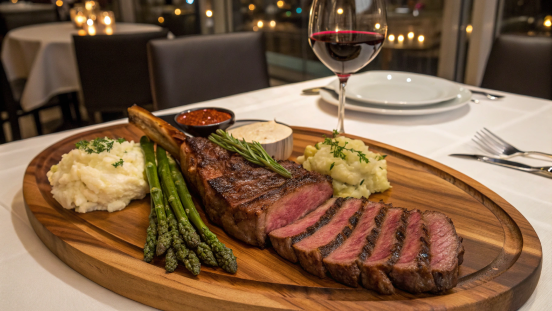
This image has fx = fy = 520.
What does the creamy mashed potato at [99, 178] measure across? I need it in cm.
10.6 cm

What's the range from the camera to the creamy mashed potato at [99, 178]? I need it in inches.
22.8 in

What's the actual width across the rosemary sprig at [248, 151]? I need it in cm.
2.2 cm

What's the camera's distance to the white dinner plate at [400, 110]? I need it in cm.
85.3 cm

